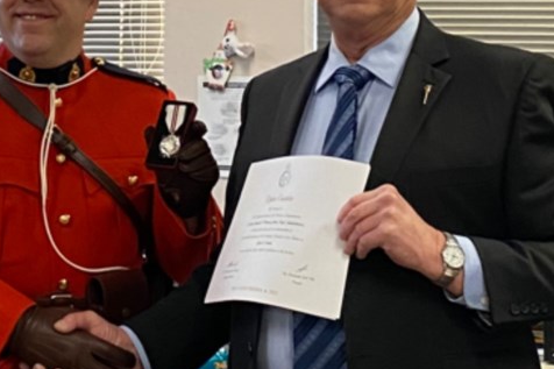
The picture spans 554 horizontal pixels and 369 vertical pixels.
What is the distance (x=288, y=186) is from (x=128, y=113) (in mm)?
453

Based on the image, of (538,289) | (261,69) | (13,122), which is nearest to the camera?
(538,289)

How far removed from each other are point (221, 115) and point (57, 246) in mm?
2078

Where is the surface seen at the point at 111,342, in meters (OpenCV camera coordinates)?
(-0.25, 0.24, 1.66)

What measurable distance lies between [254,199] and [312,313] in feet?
0.73

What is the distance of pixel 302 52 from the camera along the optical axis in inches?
147

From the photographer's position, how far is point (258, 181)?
5.32ft

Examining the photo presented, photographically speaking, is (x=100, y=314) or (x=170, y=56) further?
(x=170, y=56)

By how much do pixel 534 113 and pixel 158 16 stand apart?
269cm

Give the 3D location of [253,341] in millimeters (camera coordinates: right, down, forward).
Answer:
(-36, 235, 1635)

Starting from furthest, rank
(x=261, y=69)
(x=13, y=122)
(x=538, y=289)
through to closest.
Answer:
(x=261, y=69) → (x=13, y=122) → (x=538, y=289)

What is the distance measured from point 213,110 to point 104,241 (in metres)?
2.05

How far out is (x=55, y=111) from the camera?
1809mm

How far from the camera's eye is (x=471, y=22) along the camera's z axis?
12.1 feet

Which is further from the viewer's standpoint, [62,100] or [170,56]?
[170,56]

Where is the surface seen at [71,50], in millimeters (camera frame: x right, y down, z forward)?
(-347, -226, 1824)

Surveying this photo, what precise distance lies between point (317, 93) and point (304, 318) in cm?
36

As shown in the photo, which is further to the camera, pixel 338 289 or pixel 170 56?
pixel 170 56

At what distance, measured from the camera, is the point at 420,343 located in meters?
1.51

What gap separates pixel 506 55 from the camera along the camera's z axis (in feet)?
5.17

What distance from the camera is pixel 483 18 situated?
369 cm

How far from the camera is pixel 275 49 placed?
3.76 meters

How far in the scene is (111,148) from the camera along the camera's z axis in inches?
72.6
